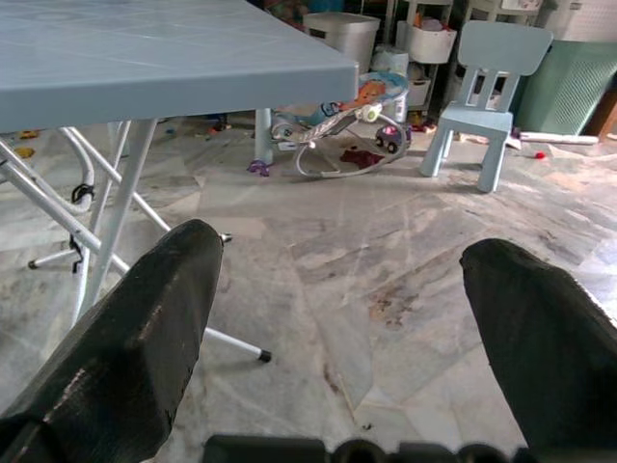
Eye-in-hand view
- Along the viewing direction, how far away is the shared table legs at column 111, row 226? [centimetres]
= 68.9
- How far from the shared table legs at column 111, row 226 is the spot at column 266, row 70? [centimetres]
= 41.0
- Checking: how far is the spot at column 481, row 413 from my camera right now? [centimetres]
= 92.6
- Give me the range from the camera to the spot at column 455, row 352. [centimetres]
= 105.6
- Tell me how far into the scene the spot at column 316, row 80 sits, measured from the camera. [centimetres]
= 48.6
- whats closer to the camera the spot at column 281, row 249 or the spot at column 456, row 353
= spot at column 456, row 353
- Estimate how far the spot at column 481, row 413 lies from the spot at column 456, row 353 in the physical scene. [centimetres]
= 16.3
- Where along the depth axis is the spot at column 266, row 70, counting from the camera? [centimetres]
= 47.6
